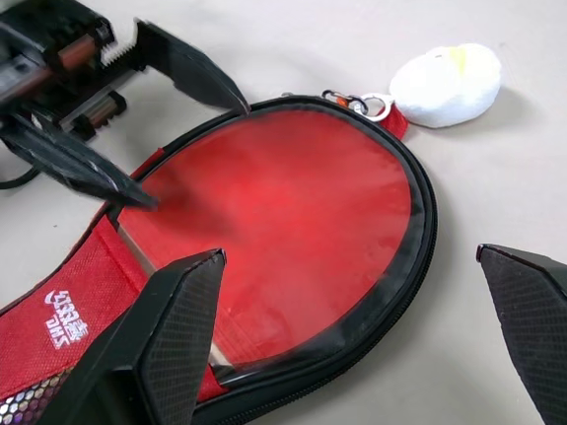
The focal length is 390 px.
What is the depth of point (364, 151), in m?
0.21
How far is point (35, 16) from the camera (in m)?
0.17
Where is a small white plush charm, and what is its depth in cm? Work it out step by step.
Location: (446, 87)
Edges: (399, 109), (499, 62)
Span in the image = sqrt((499 - 399)**2 + (109 - 62)**2) = 110 px
Physical span ~ 6.1 cm
Distance = focal length * physical span / span in the image = 390 * 6.1 / 110 = 21.6 cm
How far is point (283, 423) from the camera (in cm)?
16.9
